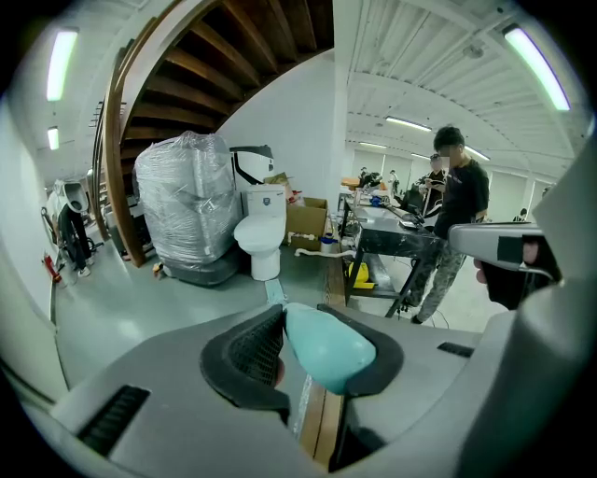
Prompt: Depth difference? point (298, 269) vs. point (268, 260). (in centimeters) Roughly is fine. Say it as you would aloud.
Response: Twenty-two centimetres

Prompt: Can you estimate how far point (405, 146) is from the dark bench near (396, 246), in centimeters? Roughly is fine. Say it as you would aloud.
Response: Six hundred sixty-nine centimetres

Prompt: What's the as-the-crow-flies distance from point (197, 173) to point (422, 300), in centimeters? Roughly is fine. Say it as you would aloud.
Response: Two hundred sixteen centimetres

